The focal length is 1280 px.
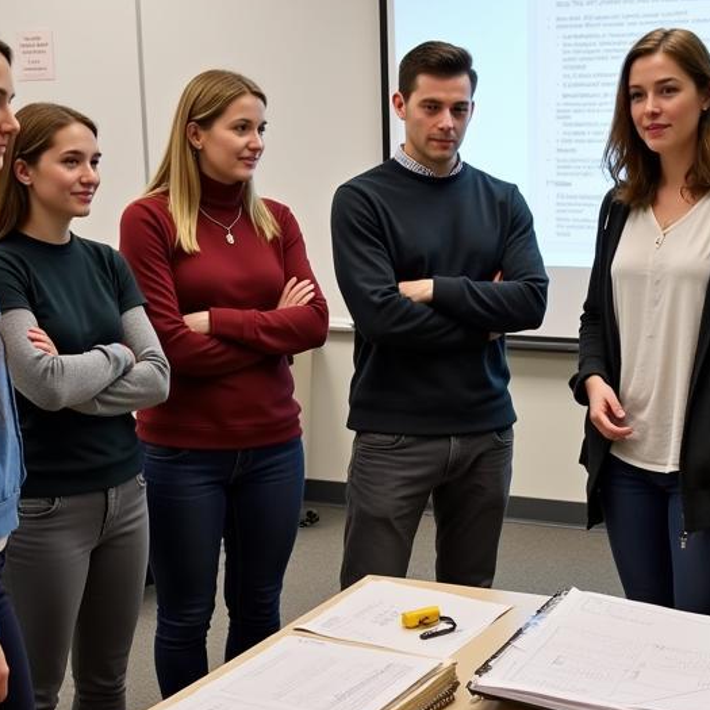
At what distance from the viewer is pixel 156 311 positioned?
2.54m

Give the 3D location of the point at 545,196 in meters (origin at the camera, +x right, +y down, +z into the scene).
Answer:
(0.70, -0.58, 4.69)

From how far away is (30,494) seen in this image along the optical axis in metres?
2.24

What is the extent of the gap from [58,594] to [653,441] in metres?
1.07

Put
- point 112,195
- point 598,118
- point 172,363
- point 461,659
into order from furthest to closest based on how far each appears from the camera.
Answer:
1. point 112,195
2. point 598,118
3. point 172,363
4. point 461,659

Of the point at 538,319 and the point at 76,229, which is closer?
the point at 538,319

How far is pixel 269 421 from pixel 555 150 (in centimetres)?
242

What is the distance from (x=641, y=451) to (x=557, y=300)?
2.54 metres

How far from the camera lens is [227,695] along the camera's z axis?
57.9 inches

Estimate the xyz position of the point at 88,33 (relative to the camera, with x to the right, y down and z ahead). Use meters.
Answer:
(-1.10, -1.33, 5.39)

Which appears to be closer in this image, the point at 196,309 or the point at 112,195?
the point at 196,309

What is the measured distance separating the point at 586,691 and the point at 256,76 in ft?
13.1

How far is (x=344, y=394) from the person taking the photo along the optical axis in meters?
5.17

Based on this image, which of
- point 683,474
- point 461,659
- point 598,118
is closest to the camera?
point 461,659

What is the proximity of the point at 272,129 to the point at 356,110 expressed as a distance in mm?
366

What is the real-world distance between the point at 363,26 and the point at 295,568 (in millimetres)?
2043

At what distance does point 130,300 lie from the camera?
2.46 m

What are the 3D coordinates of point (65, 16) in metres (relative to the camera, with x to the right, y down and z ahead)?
(-1.20, -1.40, 5.43)

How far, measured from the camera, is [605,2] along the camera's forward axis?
4.47 metres

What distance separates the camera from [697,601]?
7.00 ft

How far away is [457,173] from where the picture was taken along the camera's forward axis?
2687 millimetres

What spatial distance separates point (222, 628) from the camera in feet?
13.0
